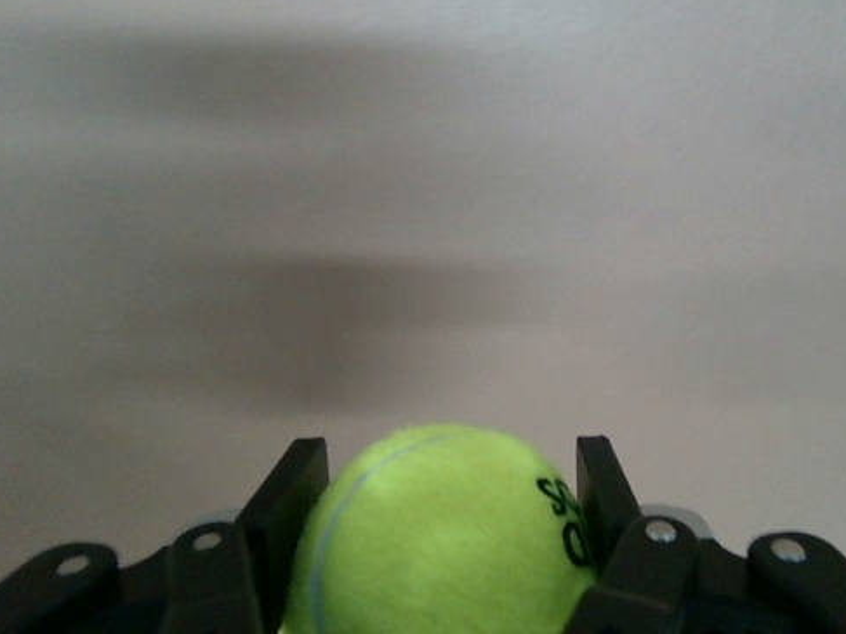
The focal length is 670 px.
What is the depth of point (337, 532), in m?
0.13
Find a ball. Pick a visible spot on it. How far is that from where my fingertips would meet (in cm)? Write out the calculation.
Where the fingertips would meet: pixel (451, 464), depth ~ 16.4 cm
Ball: pixel (450, 528), depth ~ 12.3 cm
Ahead = object depth - fingertip depth = 12.3 - 16.4 = -4.1 cm
Right of the fingertips ~ 0.3 cm
Down from the fingertips ~ -0.3 cm
Distance = sqrt(ahead**2 + right**2 + down**2) = sqrt((-4.1)**2 + 0.3**2 + (-0.3)**2) = 4.1 cm
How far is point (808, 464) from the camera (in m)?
0.35
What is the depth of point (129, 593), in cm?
10.5
